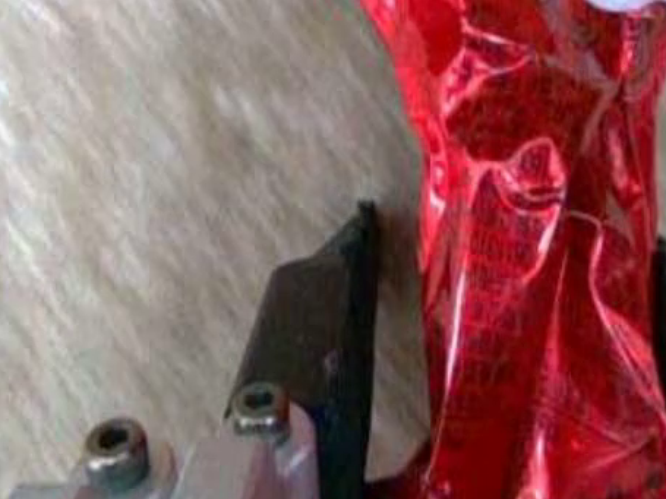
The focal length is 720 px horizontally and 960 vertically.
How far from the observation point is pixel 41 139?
0.450 feet

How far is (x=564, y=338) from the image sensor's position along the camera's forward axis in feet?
0.300

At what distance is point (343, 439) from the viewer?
93 mm

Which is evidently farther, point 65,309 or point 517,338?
point 65,309

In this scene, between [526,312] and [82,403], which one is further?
[82,403]

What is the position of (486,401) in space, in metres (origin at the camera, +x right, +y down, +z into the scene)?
(0.020, 0.015, 0.091)

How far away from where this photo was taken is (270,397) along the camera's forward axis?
87 mm

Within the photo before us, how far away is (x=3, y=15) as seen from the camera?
0.463 feet

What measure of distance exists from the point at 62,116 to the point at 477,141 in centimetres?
8.2

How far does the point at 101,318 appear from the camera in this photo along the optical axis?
0.436ft

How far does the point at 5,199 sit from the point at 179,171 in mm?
30

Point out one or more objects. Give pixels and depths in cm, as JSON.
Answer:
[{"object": "crumpled red packet", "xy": [504, 32], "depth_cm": 9.1}]

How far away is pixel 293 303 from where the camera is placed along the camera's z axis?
0.102 meters

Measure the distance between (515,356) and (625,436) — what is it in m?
0.016

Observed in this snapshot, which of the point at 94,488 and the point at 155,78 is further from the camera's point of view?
the point at 155,78

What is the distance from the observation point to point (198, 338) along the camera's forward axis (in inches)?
5.17

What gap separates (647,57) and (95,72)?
0.097 m

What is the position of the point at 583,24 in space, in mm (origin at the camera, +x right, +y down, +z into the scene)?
(34, -23, 92)
